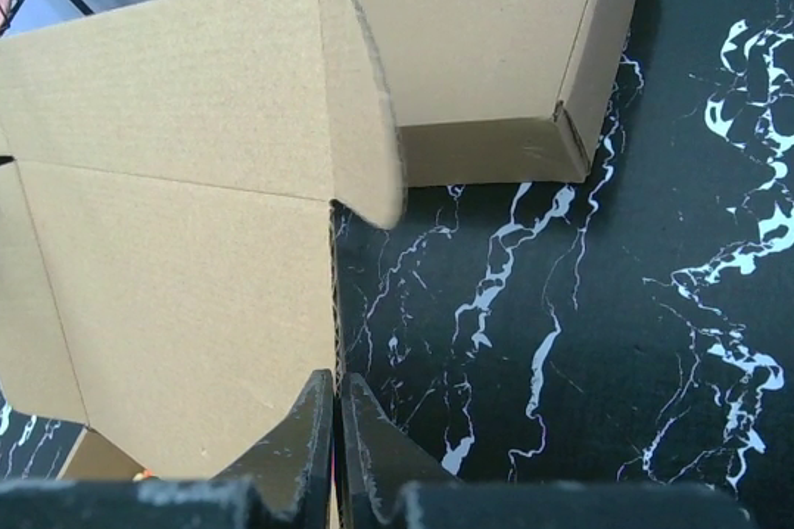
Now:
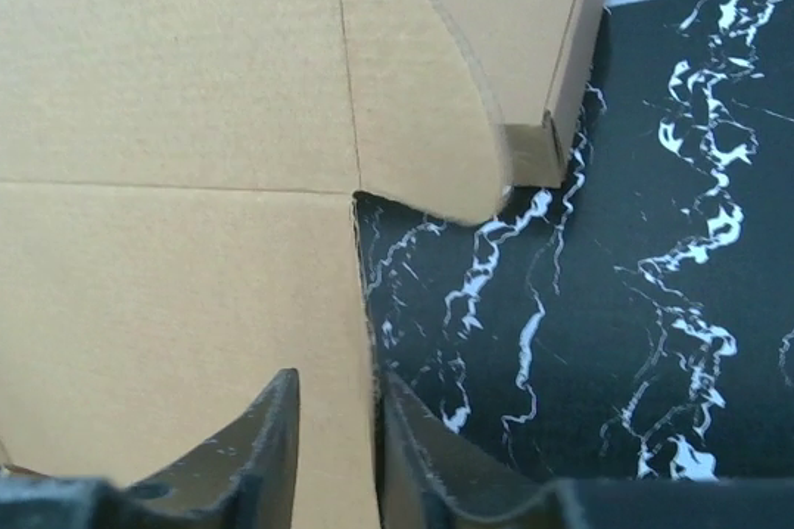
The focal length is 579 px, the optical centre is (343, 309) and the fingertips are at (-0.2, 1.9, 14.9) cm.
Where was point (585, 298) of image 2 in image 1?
[607, 315]
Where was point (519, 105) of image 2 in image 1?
[529, 95]
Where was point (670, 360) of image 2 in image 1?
[703, 393]
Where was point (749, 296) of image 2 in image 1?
out of view
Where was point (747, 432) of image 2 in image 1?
[791, 486]
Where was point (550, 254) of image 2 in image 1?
[570, 262]
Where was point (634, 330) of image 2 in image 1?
[661, 355]
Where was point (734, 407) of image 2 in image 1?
[776, 454]
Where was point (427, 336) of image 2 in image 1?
[434, 354]
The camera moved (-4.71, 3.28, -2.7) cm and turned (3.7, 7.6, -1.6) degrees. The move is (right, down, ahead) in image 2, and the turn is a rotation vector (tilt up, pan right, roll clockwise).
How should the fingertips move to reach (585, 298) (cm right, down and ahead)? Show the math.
Same point in image 1: (607, 315)
Lens distortion: small
Without the rotation = (607, 315) rotated by (-3.7, -7.6, 1.6) degrees = (519, 357)
Parallax in x = 519 - 585 = -66 px
Pixels from centre = 519 - 343 = 176 px
Depth = (focal length * move right - pixels from centre * move ahead) / parallax = (579 * (-4.71) - 176 * (-2.7)) / (-66) = (-2727.09 - (-475.2)) / (-66) = -2251.89 / (-66) = 34.1 cm
Right of the camera = (x - centre x) * depth / focal length = (585 - 343) * 34.1 / 579 = 14.3 cm
Down from the camera = (y - centre y) * depth / focal length = (298 - 309) * 34.1 / 579 = -0.6 cm
From the fingertips = (right, down, depth) - fingertips = (14.3, -0.6, 34.1) - (-0.2, 1.9, 14.9) = (14.5, -2.5, 19.2) cm
Between the fingers? no
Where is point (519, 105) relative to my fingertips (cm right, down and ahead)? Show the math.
Same point in image 1: (529, 95)
Lens distortion: small
Without the rotation = (529, 95) rotated by (-3.7, -7.6, 1.6) degrees = (449, 147)
Parallax in x = 449 - 519 = -70 px
Pixels from centre = 449 - 343 = 106 px
Depth = (focal length * move right - pixels from centre * move ahead) / parallax = (579 * (-4.71) - 106 * (-2.7)) / (-70) = (-2727.09 - (-286.2)) / (-70) = -2440.89 / (-70) = 34.9 cm
Right of the camera = (x - centre x) * depth / focal length = (519 - 343) * 34.9 / 579 = 10.6 cm
Down from the camera = (y - centre y) * depth / focal length = (105 - 309) * 34.9 / 579 = -12.3 cm
From the fingertips = (right, down, depth) - fingertips = (10.6, -12.3, 34.9) - (-0.2, 1.9, 14.9) = (10.8, -14.2, 20.0) cm
Between the fingers? no
